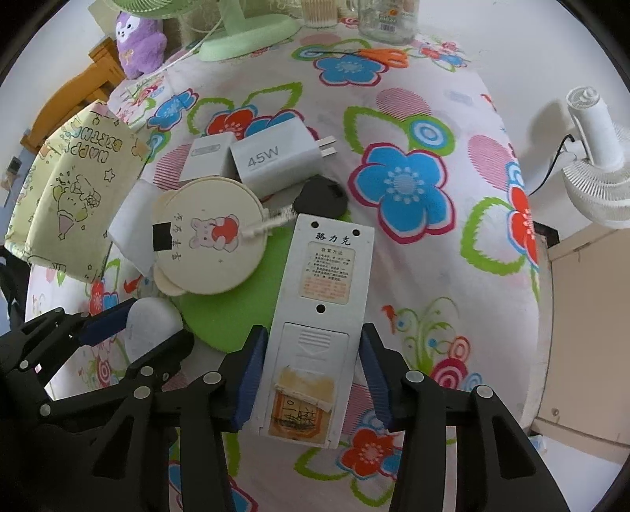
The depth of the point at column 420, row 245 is 0.147 m.
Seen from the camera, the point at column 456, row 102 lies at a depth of 0.176 m.
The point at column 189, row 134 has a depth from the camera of 0.198 m.
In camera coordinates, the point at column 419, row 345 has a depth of 0.133 m.
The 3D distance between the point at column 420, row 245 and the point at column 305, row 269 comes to 0.080 m.
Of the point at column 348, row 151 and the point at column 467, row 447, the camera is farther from the point at column 348, row 151.
